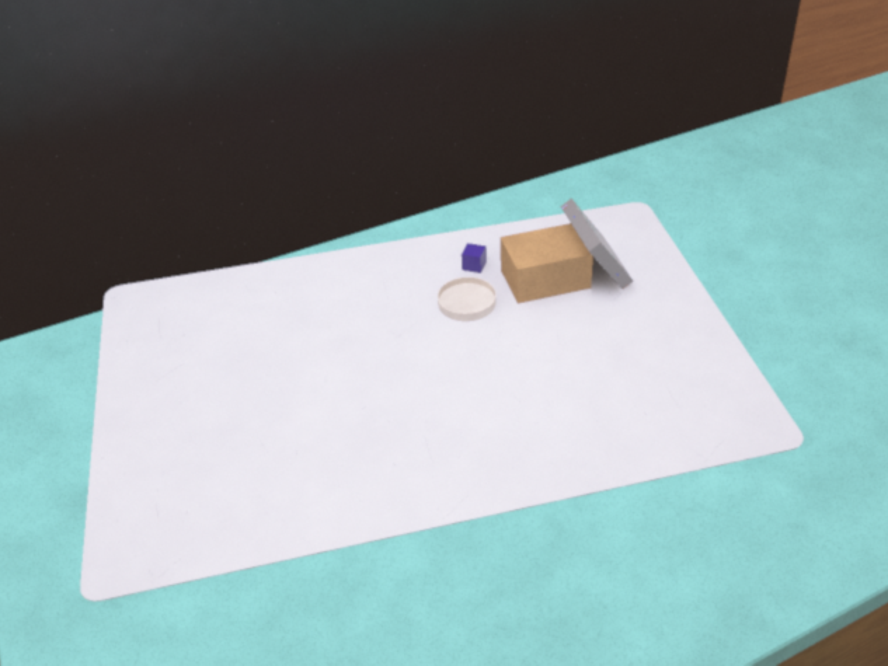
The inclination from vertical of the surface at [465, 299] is 90°.
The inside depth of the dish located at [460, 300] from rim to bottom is 0.8 centimeters.
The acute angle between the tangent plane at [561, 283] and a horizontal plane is 90°.
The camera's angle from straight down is 49°.
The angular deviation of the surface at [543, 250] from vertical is 90°.
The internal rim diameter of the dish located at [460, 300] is 6.0 centimeters.
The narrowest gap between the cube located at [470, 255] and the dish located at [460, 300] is 2.1 centimeters.
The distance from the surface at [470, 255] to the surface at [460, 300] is 5.7 centimeters.
